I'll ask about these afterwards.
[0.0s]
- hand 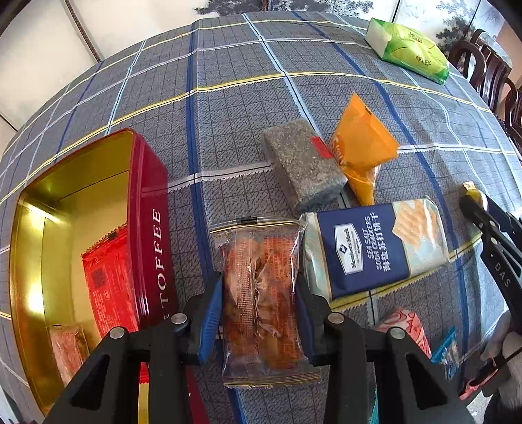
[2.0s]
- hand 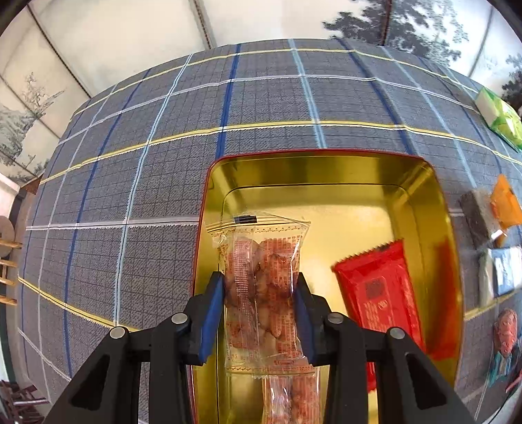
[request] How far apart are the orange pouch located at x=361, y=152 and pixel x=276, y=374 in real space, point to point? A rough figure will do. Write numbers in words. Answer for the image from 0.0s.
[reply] fourteen centimetres
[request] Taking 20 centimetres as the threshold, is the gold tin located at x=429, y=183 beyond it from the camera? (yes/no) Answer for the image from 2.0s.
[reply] no
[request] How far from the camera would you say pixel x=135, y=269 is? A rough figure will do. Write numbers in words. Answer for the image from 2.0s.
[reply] seventeen centimetres
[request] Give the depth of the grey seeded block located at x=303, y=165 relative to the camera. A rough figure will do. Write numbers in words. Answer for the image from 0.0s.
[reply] thirteen centimetres
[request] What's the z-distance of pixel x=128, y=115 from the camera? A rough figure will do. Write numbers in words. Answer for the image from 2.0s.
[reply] twenty-eight centimetres
